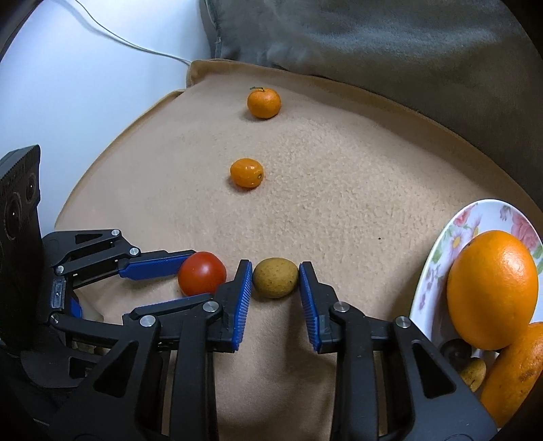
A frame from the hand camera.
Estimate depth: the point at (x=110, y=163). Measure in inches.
10 inches
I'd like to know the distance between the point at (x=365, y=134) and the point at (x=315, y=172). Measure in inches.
3 inches
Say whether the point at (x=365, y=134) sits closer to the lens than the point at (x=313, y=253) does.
no
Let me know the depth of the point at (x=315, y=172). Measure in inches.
6 inches
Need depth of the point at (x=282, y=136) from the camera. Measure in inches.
8 inches
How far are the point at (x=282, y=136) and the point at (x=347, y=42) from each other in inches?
5 inches
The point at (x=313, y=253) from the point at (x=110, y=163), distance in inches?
13 inches
